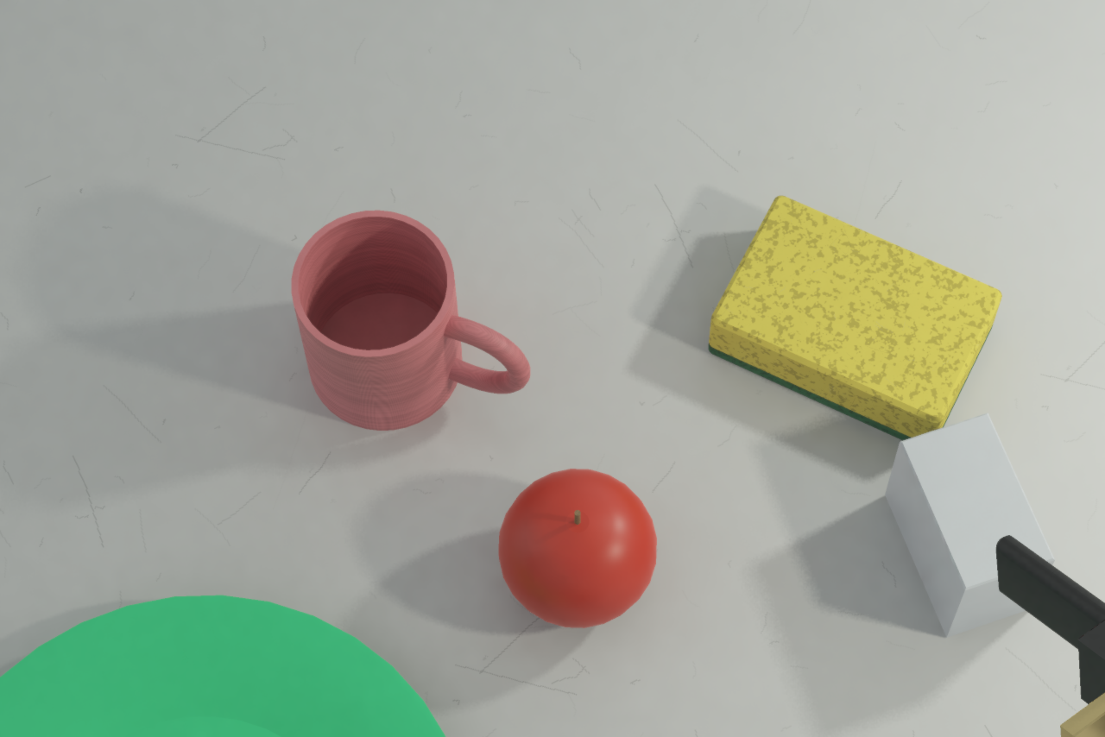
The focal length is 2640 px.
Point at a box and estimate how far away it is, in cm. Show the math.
Position in the image: (961, 519)
Edges: (928, 432), (1008, 616)
Apparent size = √((1008 − 928)² + (616 − 432)²) = 201 px
Real size ≈ 8.9 cm
Depth = focal length × real size ÷ apparent size = 2640 × 8.9 ÷ 201 = 116.9 cm
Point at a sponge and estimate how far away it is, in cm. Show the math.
Position in the image: (853, 320)
Edges: (737, 268), (969, 373)
Apparent size = √((969 − 737)² + (373 − 268)²) = 255 px
Real size ≈ 11.1 cm
Depth = focal length × real size ÷ apparent size = 2640 × 11.1 ÷ 255 = 114.9 cm
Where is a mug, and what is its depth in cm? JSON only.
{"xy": [386, 305], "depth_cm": 119.2}
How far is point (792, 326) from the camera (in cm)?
115.2
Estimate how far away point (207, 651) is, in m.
1.116
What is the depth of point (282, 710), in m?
1.110
